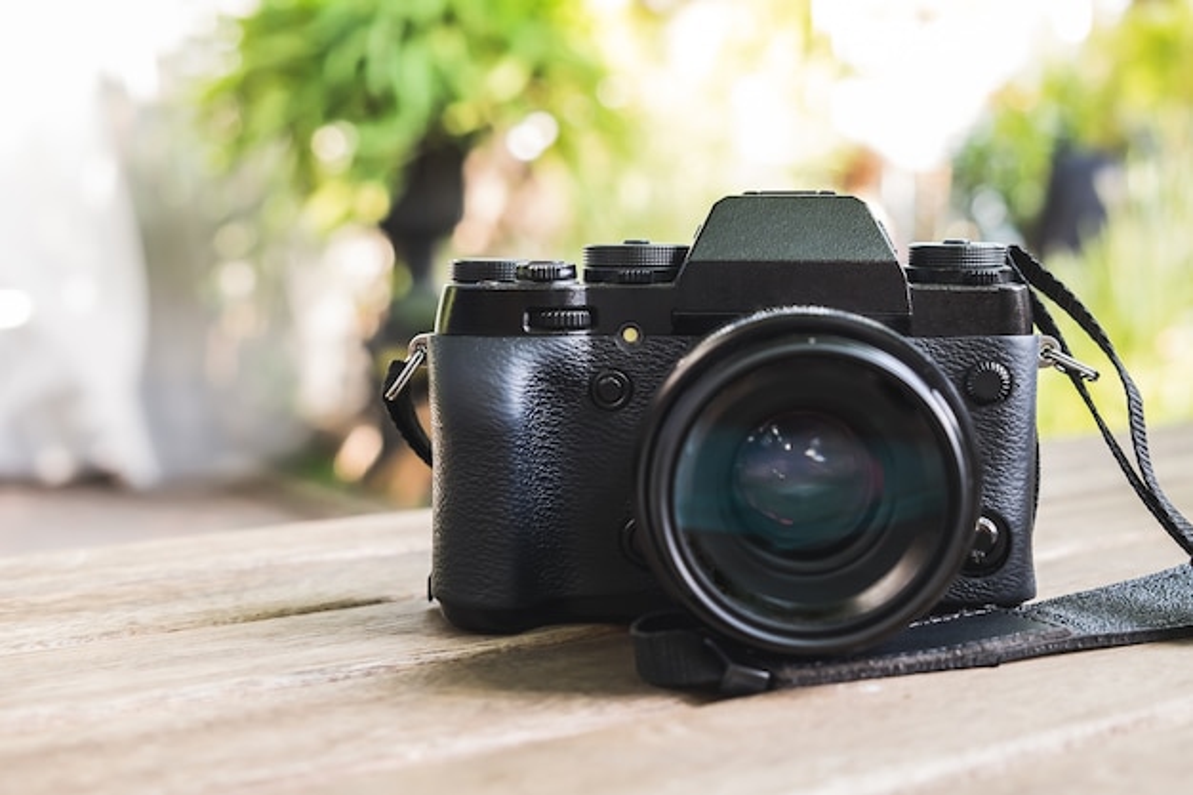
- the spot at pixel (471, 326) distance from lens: 17.6 inches.
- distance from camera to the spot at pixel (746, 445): 16.6 inches.
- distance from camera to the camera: 16.5 inches.
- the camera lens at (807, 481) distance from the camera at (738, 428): 0.7 inches.
